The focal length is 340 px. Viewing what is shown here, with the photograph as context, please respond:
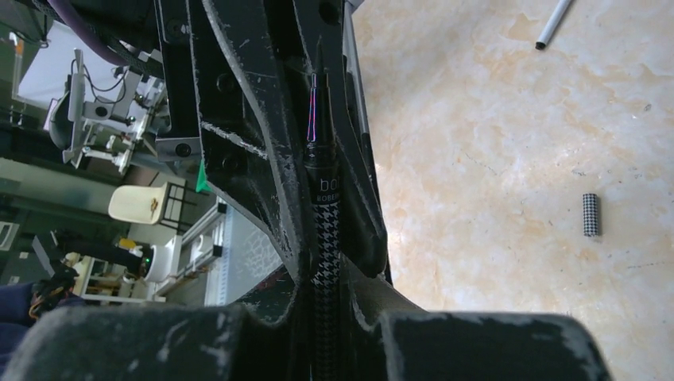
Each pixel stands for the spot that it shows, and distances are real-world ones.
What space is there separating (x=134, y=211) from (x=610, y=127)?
12.824 ft

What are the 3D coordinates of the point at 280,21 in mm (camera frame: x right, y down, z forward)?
(-17, -53, 104)

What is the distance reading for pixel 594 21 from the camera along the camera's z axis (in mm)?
326

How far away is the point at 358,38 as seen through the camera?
2.154 ft

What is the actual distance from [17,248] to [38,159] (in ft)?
3.306

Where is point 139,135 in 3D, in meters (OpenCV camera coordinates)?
(-1.661, -0.484, 2.867)

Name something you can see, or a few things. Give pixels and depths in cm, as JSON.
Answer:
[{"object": "houndstooth pen", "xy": [326, 230], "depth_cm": 8.8}, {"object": "matching houndstooth cap", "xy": [590, 213], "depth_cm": 28.1}]

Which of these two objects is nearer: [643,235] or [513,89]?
[643,235]

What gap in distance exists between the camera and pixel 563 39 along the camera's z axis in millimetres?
345

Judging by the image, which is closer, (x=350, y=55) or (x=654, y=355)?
(x=654, y=355)

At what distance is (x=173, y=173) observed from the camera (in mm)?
3714

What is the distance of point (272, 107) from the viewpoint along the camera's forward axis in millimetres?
91

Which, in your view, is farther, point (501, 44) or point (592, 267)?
point (501, 44)

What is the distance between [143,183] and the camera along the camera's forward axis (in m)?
4.697

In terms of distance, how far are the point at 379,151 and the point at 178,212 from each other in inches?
157.66

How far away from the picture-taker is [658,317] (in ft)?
0.780

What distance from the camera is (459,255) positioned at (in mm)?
368

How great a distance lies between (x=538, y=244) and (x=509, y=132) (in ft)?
0.407
